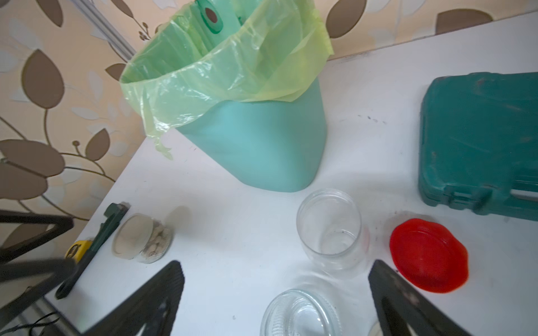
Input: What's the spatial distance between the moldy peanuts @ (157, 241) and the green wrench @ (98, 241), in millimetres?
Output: 245 mm
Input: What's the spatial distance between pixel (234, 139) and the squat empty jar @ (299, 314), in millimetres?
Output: 235 mm
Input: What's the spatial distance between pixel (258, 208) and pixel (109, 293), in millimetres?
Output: 374 mm
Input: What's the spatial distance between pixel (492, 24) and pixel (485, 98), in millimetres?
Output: 264 mm
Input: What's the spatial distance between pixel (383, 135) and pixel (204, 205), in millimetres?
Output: 392 mm
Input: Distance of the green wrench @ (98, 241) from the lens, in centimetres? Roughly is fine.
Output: 49 cm
